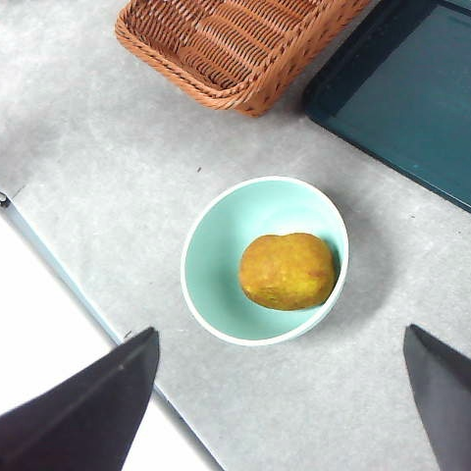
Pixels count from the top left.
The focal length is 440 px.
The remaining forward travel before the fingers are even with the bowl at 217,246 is 212 mm.
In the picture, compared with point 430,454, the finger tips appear higher.
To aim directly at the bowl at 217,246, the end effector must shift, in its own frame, down.
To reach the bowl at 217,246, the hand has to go left.
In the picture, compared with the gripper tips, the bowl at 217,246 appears higher.
